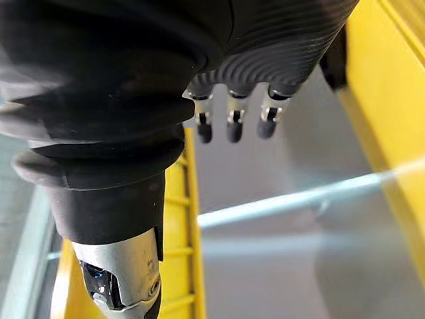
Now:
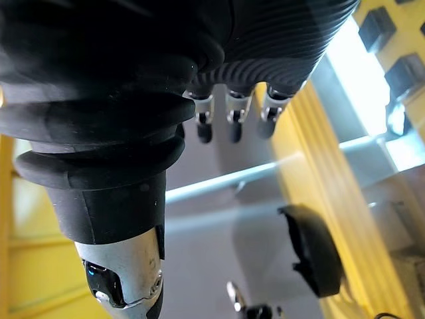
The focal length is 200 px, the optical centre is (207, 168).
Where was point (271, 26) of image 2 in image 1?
on the gripper
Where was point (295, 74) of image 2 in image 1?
on the gripper
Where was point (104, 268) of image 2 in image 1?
on the gripper
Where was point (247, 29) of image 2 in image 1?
on the gripper
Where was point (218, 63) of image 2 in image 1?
on the gripper
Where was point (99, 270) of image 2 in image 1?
on the gripper
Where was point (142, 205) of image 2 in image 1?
on the gripper
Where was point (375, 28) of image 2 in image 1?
out of view
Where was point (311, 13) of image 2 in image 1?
on the gripper
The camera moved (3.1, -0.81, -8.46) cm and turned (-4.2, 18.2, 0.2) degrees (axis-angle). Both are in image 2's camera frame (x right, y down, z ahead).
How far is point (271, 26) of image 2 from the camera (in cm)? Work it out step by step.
Same point in image 1: it moves with the camera, so can't triangulate
Depth ≈ 7.8 cm
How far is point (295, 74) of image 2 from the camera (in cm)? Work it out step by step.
Same point in image 1: it moves with the camera, so can't triangulate
Depth ≈ 10.8 cm
